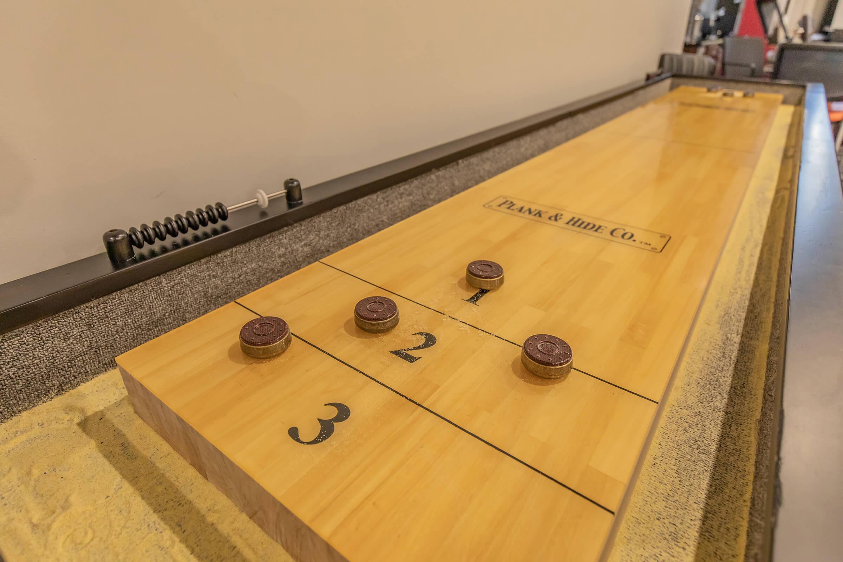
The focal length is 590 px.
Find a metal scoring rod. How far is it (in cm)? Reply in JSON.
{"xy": [187, 222], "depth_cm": 80.3}
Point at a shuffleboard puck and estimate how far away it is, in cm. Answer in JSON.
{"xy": [547, 355], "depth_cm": 61.6}
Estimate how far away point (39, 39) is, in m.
0.71
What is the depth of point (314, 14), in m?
1.01
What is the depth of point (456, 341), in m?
0.67
